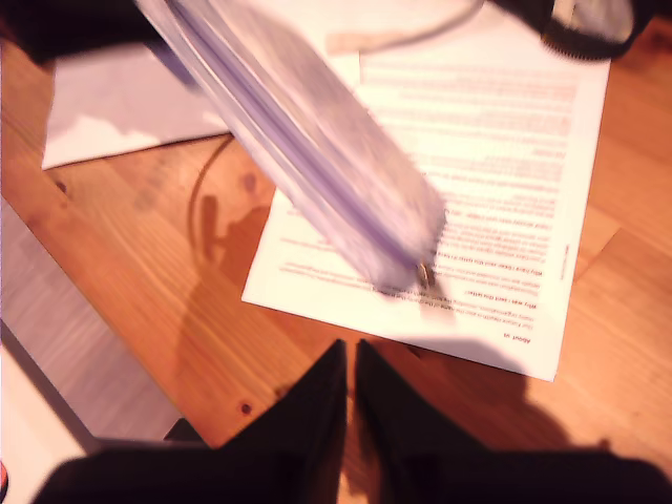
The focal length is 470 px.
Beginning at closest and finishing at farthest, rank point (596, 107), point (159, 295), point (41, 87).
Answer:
1. point (596, 107)
2. point (159, 295)
3. point (41, 87)

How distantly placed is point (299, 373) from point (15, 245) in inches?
55.23

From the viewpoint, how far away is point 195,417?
32.3 centimetres

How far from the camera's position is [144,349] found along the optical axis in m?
0.35

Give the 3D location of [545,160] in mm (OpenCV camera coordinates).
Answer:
(132, -62, 311)

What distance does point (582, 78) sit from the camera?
32.1cm

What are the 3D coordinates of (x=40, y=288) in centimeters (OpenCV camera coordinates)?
(-82.4, 9.1, 130.0)

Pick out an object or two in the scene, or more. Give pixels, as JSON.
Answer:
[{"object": "zipper", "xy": [315, 159]}]

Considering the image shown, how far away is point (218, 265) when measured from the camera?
0.35 m

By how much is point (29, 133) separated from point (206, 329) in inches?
11.04

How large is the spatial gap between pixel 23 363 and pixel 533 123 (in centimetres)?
42.1

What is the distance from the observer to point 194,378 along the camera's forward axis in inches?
13.06

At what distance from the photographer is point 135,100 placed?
425mm

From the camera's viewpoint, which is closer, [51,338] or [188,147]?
[188,147]

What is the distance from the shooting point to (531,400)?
0.894 ft

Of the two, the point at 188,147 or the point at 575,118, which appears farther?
the point at 188,147

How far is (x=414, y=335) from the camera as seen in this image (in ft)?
0.98

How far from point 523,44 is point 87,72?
38.8 centimetres
